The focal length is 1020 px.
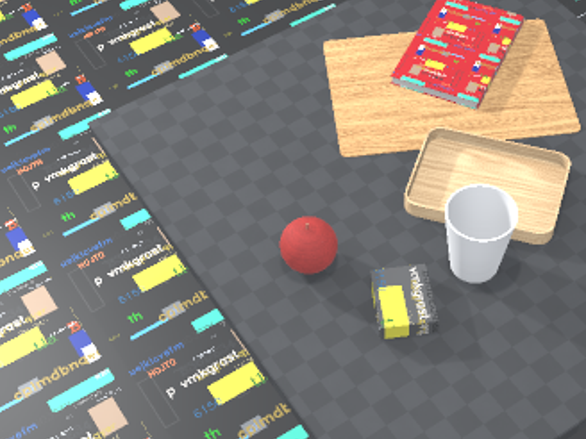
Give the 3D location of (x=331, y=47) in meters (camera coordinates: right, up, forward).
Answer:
(0.060, 0.264, 1.590)

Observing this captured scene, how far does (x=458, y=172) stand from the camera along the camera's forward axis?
4.650 ft

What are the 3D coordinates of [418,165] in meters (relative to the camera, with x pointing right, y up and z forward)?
(0.174, 0.075, 1.418)

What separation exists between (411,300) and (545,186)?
277 millimetres

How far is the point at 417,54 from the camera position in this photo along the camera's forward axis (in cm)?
154.7

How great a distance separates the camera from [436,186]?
1.40 m

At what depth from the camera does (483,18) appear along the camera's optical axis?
1.59 m

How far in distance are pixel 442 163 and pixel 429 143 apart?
4.0 cm

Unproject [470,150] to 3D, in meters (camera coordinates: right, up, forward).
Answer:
(0.250, 0.097, 1.440)

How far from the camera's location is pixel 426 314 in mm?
1250

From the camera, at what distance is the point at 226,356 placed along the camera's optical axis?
6.727 ft

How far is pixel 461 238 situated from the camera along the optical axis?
48.24 inches

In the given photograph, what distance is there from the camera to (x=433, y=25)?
158.4 centimetres

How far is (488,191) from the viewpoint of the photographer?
1271 mm
